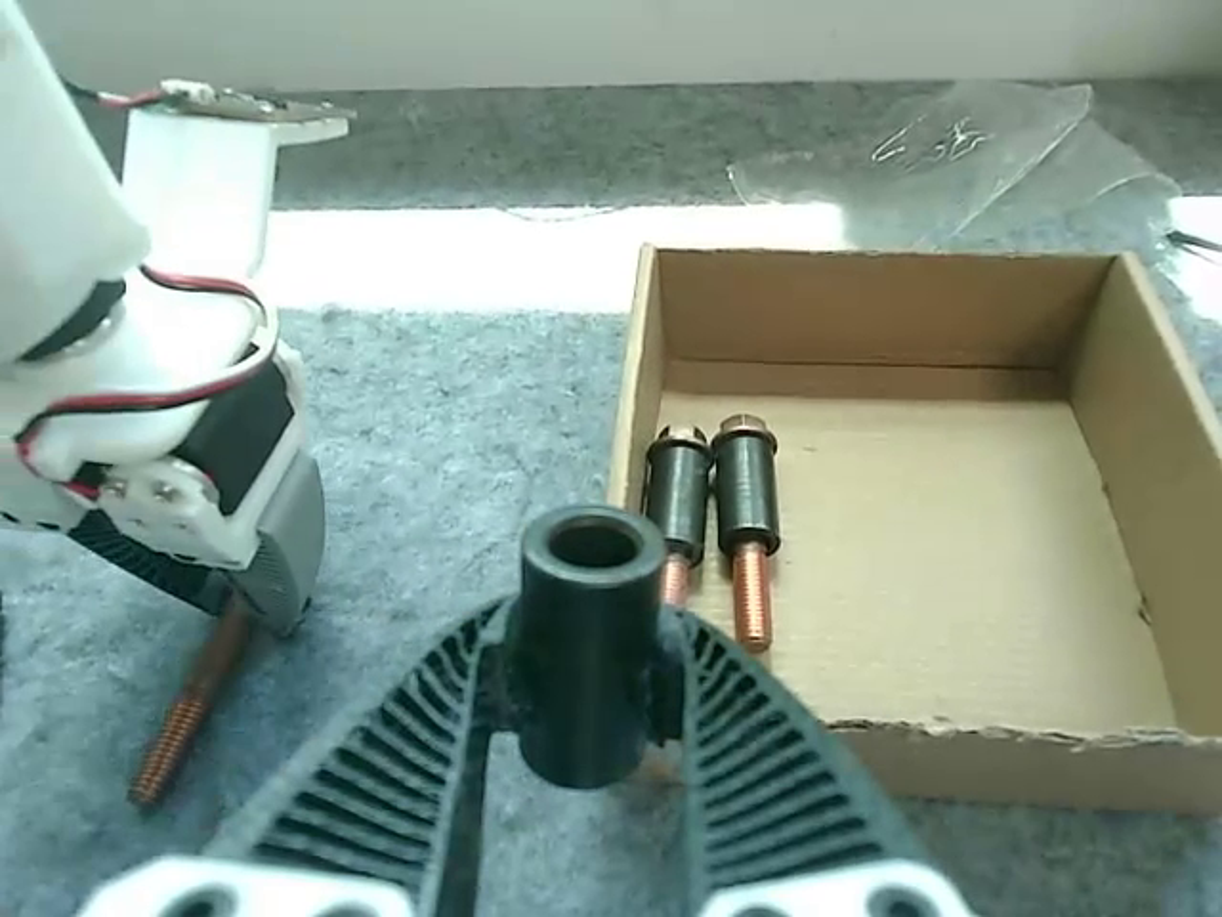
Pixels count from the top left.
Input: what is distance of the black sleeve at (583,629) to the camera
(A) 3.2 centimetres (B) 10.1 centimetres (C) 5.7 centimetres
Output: B
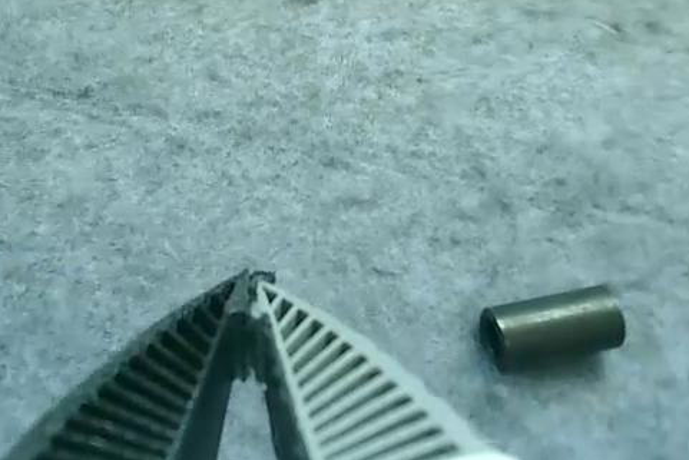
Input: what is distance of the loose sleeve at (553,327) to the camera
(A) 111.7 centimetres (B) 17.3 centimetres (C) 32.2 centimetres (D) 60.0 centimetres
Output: B
